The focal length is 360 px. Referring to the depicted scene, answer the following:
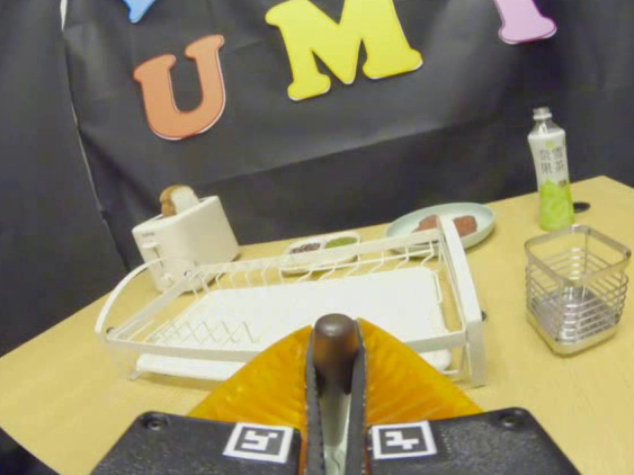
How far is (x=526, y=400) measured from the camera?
22.2 cm

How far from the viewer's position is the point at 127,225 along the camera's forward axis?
3.378 feet

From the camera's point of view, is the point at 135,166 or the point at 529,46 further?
the point at 135,166

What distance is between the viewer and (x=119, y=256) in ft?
3.541

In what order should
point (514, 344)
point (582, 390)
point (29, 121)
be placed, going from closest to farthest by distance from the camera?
point (582, 390), point (514, 344), point (29, 121)

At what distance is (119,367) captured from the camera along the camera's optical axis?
0.402 metres

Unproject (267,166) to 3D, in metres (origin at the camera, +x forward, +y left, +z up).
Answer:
(0.901, 0.127, 0.206)

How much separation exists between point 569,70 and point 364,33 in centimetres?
52.8

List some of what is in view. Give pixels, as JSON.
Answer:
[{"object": "ribbed orange plate", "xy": [264, 392]}, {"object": "brown-handled spoon", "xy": [335, 335]}]

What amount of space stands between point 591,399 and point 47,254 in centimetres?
117.4

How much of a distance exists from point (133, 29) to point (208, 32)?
0.295 metres

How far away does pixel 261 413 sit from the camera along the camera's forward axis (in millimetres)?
86

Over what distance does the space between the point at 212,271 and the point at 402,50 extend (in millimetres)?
697

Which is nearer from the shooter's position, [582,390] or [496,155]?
[582,390]

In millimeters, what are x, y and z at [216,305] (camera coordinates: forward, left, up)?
(549, 156, -126)

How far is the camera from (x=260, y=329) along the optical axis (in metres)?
0.461

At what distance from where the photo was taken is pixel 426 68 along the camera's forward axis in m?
0.729

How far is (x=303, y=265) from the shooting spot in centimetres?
59.1
